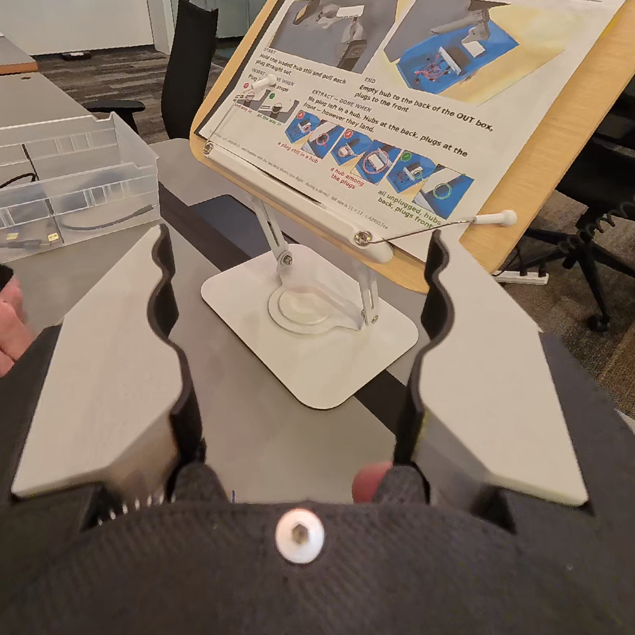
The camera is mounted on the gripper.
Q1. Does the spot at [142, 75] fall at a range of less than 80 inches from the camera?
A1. No.

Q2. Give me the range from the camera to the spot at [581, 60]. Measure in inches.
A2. 9.2 inches.

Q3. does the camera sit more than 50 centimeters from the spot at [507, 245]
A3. No.

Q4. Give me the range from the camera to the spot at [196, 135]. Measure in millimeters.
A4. 388 millimeters.

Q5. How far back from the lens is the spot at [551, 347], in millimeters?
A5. 87 millimeters.

